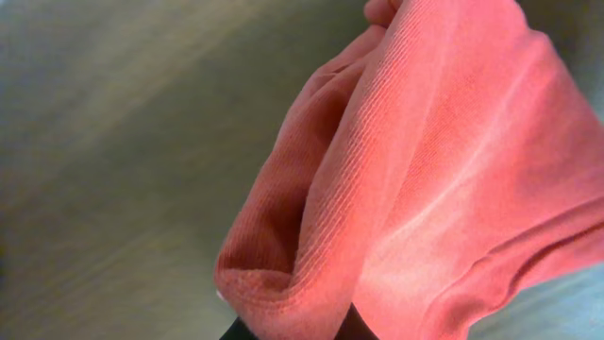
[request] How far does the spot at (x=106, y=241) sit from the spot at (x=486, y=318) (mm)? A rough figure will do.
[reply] ~286 mm
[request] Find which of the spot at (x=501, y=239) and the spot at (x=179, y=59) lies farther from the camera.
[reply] My answer is the spot at (x=179, y=59).
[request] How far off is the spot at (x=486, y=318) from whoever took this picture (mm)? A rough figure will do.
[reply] 199 mm, roughly.
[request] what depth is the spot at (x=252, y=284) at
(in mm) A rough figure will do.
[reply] It's roughly 71 mm from the lens.
